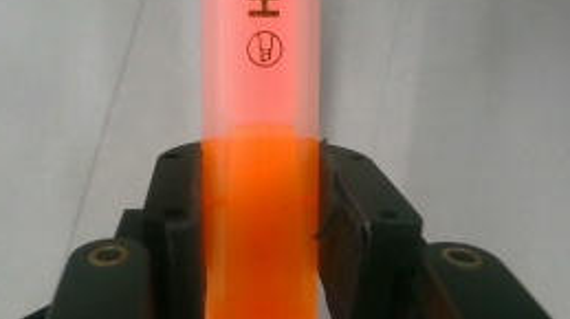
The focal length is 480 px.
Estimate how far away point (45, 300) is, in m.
0.15
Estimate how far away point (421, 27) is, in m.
0.17
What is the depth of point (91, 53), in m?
0.17
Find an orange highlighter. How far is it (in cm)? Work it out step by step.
Pixel: (260, 148)
Endpoints: (203, 149), (318, 149)
Size in pixels = 318 - 203 = 115 px
Real size: about 2.1 cm
Distance = focal length * real size / size in pixels = 480 * 2.1 / 115 = 8.8 cm
